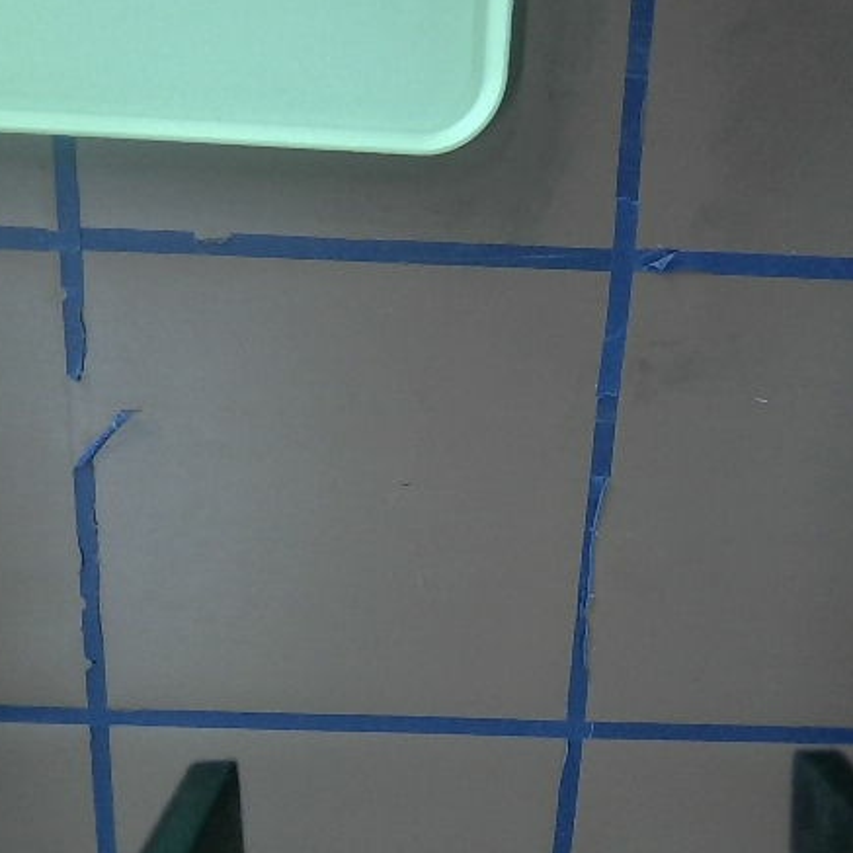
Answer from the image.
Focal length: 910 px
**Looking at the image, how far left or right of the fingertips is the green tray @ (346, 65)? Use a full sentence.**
Measured sideways from the fingers, the position of the green tray is 5.5 centimetres to the left.

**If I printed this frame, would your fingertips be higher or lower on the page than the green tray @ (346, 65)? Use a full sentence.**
The fingertips are lower in the frame.

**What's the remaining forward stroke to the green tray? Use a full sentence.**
Looking down the gripper's axis, the fingertips are behind the green tray by 24.0 centimetres.

